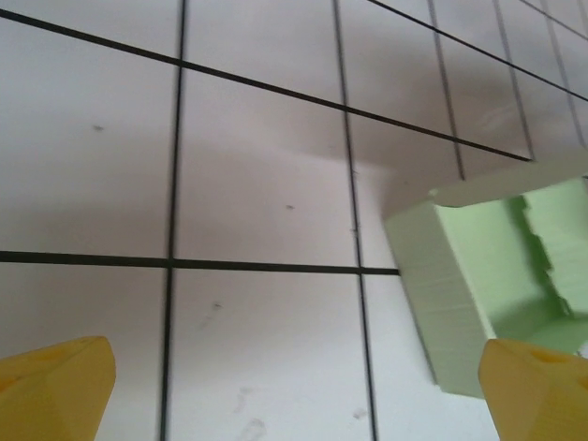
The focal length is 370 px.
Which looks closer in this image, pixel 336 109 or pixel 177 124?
pixel 177 124

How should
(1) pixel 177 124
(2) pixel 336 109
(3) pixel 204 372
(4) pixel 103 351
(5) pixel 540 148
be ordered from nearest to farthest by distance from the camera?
1. (4) pixel 103 351
2. (3) pixel 204 372
3. (1) pixel 177 124
4. (2) pixel 336 109
5. (5) pixel 540 148

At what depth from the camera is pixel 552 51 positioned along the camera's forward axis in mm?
404

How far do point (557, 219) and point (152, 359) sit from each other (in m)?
0.283

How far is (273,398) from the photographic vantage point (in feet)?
0.527

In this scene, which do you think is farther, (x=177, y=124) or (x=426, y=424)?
(x=426, y=424)

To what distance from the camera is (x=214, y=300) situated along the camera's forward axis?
0.160 m

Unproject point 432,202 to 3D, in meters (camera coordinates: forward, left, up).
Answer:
(0.185, -0.069, 0.009)

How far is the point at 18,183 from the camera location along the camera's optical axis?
137 mm

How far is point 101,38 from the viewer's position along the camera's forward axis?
0.167m

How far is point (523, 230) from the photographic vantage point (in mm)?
283

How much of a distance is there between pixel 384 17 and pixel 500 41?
152 millimetres

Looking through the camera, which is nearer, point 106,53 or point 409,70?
point 106,53

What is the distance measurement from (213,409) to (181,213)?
0.083 m

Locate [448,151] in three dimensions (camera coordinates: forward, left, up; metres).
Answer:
(0.267, -0.111, 0.050)

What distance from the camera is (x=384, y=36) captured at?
268 mm

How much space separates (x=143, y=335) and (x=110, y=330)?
0.012m

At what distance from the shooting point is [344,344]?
18.5 cm

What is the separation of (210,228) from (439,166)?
171 mm

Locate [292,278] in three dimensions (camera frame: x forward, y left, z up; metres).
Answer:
(0.181, 0.001, -0.028)

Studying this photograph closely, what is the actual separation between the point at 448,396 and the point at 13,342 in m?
0.209

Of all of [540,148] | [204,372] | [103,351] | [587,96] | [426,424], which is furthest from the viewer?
[587,96]

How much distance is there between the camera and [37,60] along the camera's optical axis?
152mm
